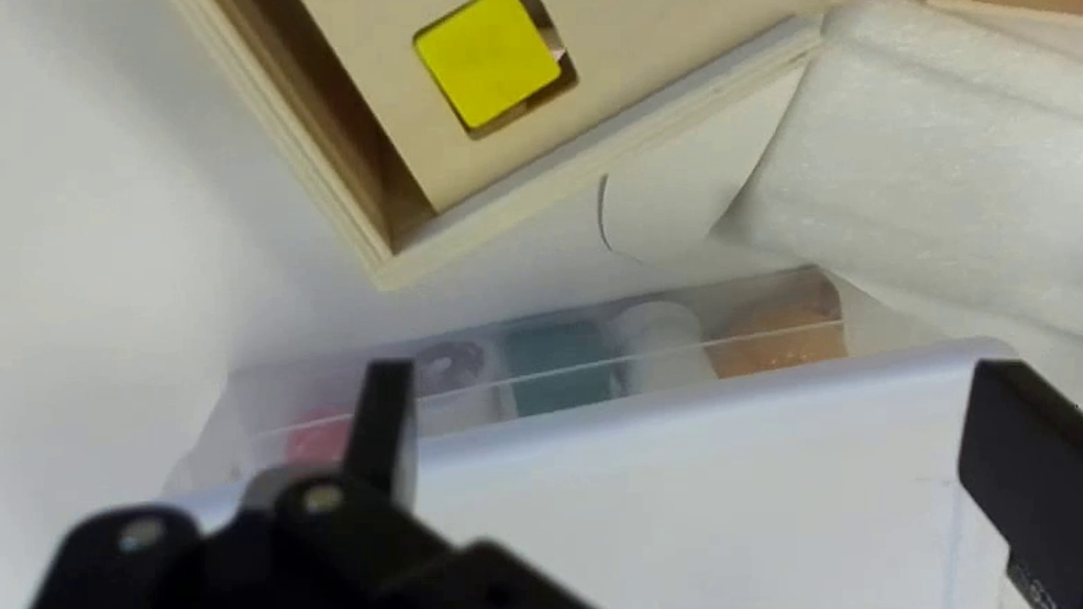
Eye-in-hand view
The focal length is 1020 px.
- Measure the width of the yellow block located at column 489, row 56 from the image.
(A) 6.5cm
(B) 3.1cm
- (B) 3.1cm
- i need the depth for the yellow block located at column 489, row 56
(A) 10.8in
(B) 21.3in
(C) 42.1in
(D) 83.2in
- (A) 10.8in
